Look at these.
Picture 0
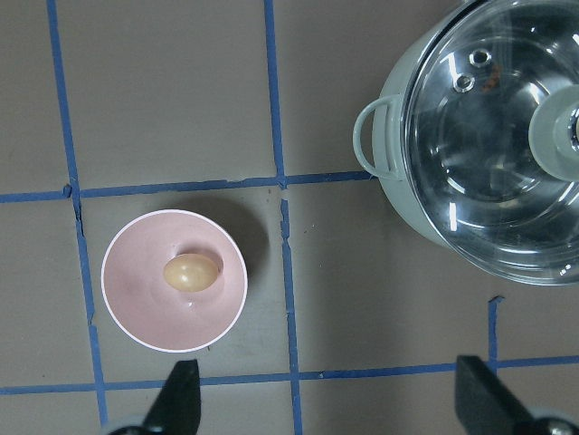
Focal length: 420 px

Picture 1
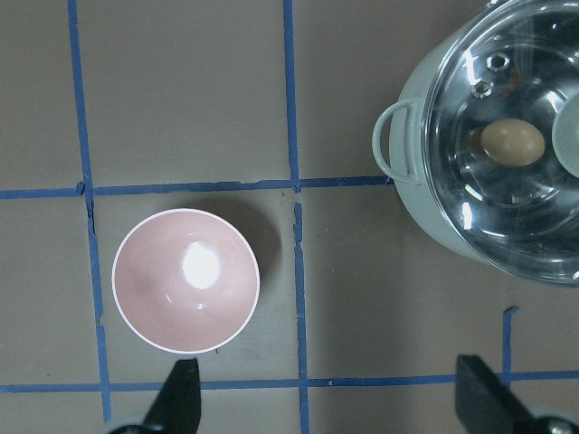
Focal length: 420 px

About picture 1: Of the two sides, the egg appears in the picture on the right.
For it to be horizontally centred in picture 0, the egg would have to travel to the right.
